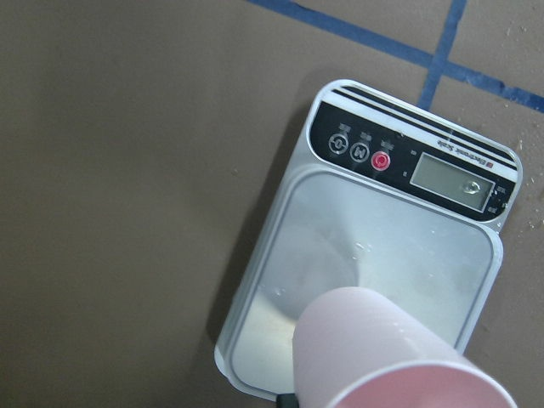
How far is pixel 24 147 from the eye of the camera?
250mm

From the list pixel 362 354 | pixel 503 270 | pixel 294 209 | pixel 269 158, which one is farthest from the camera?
pixel 503 270

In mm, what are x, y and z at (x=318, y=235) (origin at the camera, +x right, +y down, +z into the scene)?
(27, 17, 237)

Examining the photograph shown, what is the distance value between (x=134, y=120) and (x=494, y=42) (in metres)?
0.24

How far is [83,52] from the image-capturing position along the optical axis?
0.24 m

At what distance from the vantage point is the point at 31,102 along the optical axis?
9.72 inches

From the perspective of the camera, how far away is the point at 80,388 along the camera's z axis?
0.27m

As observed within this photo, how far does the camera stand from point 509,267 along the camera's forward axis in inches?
11.40

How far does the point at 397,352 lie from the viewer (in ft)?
0.47

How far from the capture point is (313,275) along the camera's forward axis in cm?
24.0

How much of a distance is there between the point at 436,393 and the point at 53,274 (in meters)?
0.24

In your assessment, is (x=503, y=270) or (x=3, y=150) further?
(x=503, y=270)

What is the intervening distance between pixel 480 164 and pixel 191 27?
20.4 cm

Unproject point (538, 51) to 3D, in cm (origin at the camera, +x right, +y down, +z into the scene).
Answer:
(18.3, -10.6, 26.9)

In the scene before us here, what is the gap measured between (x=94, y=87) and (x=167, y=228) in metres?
0.10

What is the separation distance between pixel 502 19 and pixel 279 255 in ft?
0.71

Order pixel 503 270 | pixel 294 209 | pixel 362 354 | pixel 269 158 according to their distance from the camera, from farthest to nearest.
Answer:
pixel 503 270
pixel 269 158
pixel 294 209
pixel 362 354

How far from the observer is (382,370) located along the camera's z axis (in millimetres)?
132

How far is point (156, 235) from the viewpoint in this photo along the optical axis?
0.26 metres

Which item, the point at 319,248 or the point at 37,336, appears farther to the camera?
the point at 37,336

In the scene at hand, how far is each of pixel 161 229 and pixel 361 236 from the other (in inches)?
5.12

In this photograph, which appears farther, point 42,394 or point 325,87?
point 42,394

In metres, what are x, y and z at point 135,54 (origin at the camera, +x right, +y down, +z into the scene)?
(-0.086, -0.095, 0.248)
